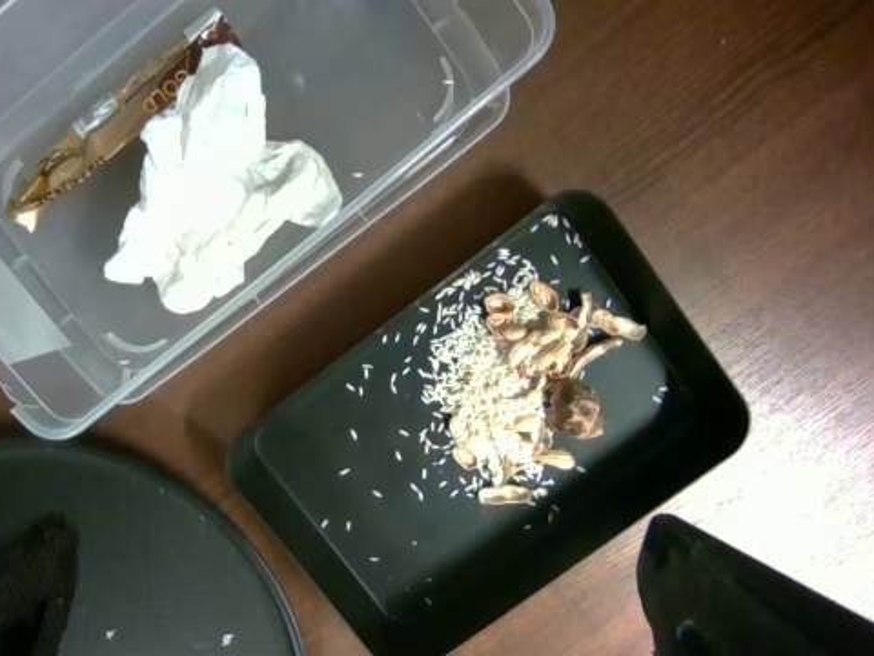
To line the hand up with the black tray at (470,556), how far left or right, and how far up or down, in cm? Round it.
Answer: right 8 / down 23
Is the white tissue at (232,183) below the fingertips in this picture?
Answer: no
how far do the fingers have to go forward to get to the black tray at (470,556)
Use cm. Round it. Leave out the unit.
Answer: 22
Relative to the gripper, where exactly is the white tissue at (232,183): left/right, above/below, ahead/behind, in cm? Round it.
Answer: left 7 / up 1 / forward 26
